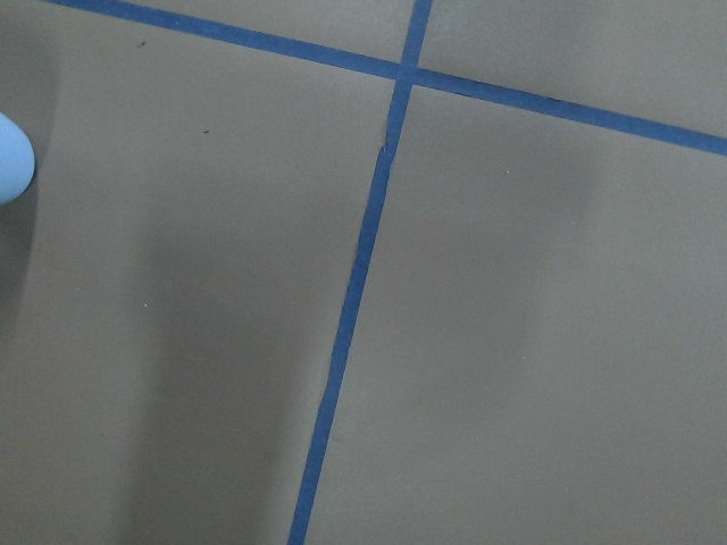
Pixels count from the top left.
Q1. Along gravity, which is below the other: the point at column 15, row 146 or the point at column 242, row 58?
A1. the point at column 242, row 58

